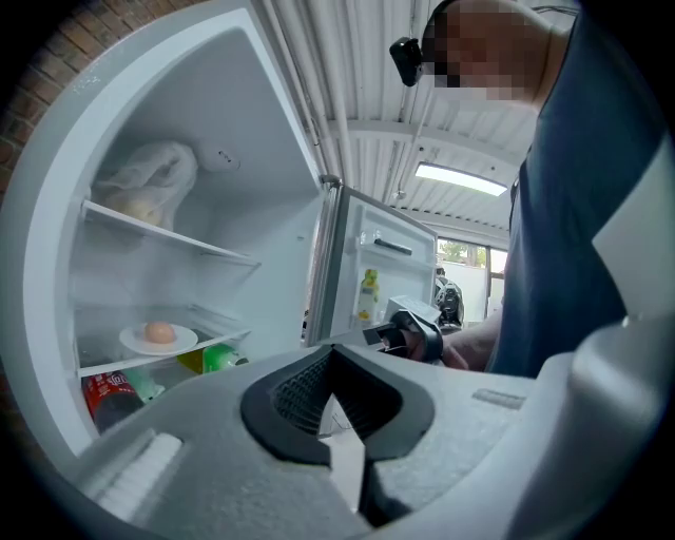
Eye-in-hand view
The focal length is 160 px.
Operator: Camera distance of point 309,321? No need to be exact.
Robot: 40 centimetres
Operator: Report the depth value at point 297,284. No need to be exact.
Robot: 42 centimetres
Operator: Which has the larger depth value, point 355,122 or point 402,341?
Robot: Point 355,122
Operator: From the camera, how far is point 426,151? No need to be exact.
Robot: 156 centimetres
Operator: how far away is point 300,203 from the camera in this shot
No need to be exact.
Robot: 45 centimetres
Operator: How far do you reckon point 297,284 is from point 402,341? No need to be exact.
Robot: 31 centimetres
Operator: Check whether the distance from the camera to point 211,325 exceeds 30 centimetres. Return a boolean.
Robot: True
